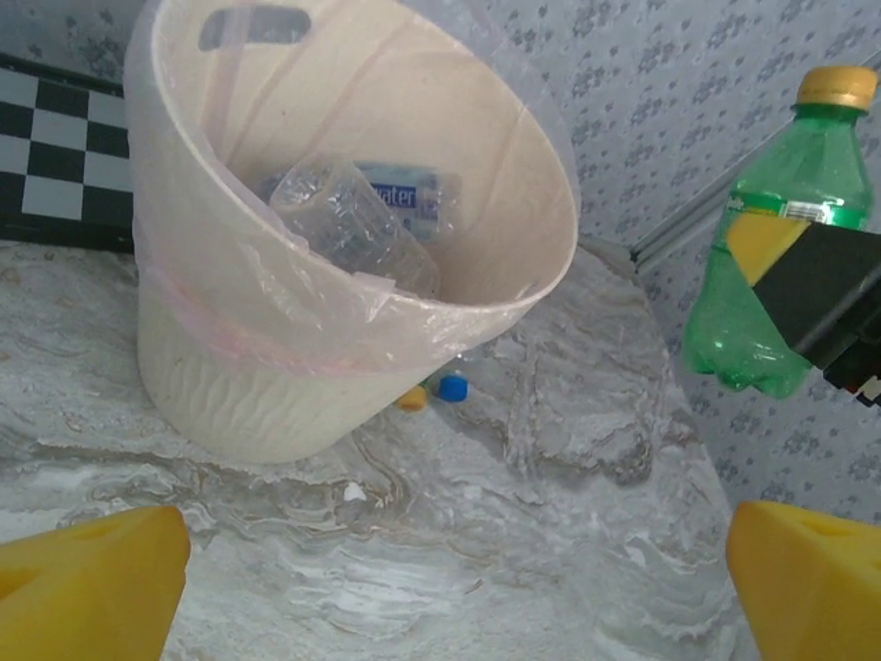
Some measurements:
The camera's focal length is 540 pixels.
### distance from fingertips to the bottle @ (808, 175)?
253 millimeters

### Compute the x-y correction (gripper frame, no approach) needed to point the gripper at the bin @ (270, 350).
94 millimeters left, then 57 millimeters down

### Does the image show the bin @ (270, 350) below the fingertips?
no

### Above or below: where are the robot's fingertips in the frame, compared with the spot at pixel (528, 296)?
below

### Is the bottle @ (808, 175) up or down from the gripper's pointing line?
up

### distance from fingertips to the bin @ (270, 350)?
208 millimeters

